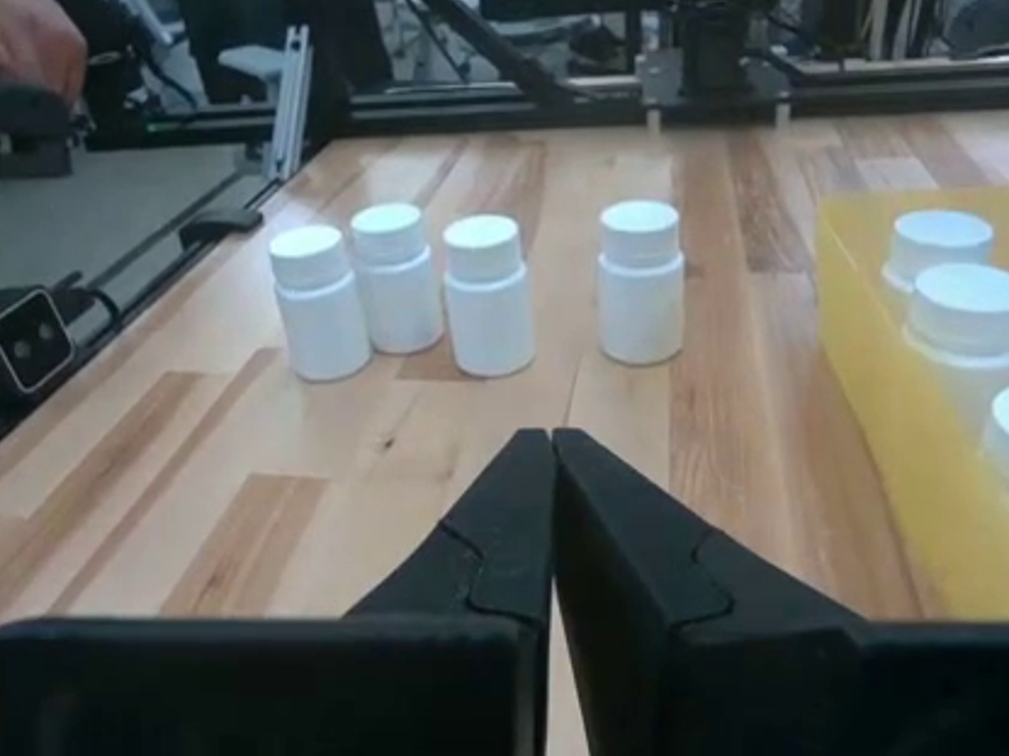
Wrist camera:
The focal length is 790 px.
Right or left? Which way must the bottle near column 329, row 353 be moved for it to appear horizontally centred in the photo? right
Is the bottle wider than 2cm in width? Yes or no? yes
